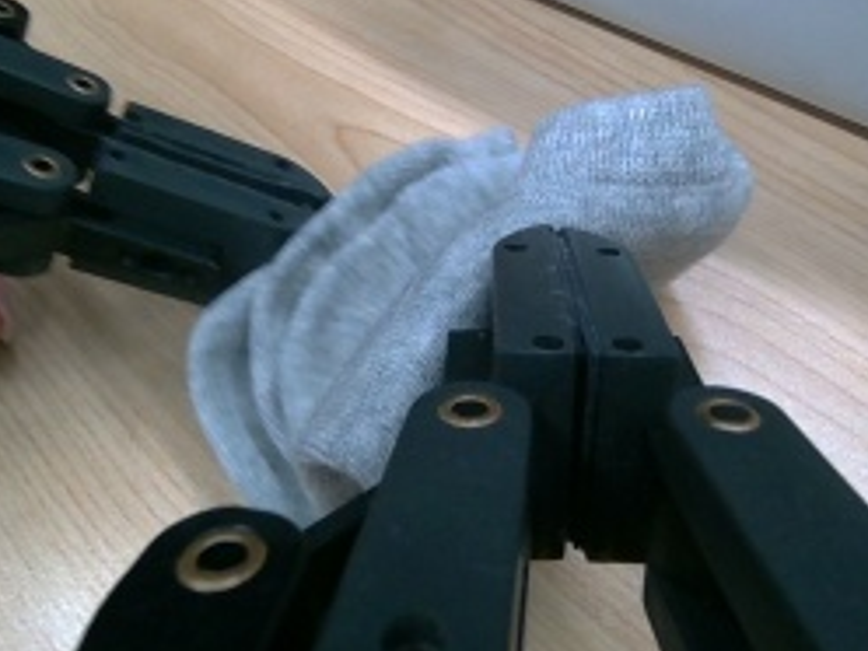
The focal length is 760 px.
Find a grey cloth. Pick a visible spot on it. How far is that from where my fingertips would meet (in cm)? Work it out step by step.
Where the fingertips would meet: pixel (552, 310), depth ~ 11.2 cm
Grey cloth: pixel (320, 341), depth ~ 10.6 cm
Ahead = object depth - fingertip depth = 10.6 - 11.2 = -0.6 cm
Right of the fingertips ~ -3.3 cm
Down from the fingertips ~ 0.4 cm
Straight-line distance = sqrt(ahead**2 + right**2 + down**2) = sqrt((-0.6)**2 + (-3.3)**2 + 0.4**2) = 3.4 cm
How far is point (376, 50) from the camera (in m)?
0.205
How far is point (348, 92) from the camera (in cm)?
19.6
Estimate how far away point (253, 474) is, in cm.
10.7
